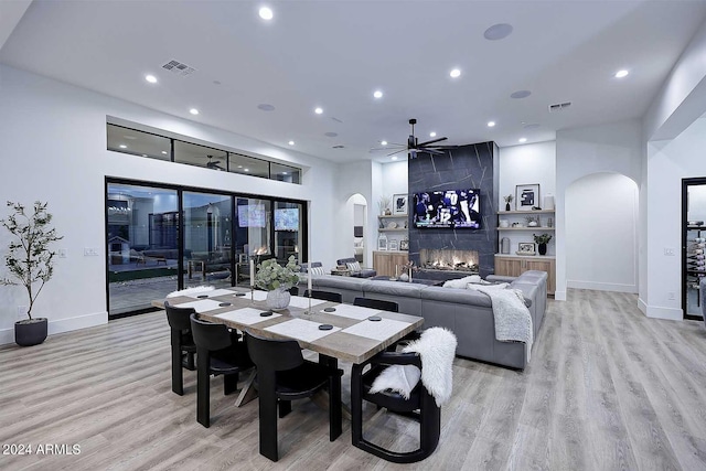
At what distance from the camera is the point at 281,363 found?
2.06m

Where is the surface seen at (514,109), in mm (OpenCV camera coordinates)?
(2828, -2201, 5730)

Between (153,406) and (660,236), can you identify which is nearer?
(153,406)

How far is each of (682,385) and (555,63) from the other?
12.4 ft

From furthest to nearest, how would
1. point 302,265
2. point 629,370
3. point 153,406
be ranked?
1. point 302,265
2. point 629,370
3. point 153,406

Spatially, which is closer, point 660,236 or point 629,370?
point 629,370

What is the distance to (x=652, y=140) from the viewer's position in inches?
215

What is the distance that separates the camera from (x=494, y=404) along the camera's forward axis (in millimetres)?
2834

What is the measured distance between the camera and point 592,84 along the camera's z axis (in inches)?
186

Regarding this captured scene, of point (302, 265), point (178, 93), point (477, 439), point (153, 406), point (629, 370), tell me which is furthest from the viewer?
point (302, 265)

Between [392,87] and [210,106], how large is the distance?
3.07 meters

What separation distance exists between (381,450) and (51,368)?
3.72 m

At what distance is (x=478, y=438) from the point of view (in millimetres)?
2367

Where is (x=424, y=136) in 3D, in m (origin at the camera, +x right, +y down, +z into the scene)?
(1.59, -2.22, 7.32)

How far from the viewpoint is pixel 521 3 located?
305 cm

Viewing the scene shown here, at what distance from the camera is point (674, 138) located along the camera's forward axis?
17.6ft

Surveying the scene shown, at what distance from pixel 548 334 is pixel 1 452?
18.9ft

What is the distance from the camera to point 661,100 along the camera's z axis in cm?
478

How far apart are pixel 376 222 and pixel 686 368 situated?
7.20 m

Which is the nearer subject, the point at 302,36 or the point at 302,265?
the point at 302,36

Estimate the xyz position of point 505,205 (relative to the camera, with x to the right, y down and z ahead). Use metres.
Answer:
(3.89, -0.76, 8.34)

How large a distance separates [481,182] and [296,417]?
7.05m

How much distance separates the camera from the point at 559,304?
6543mm
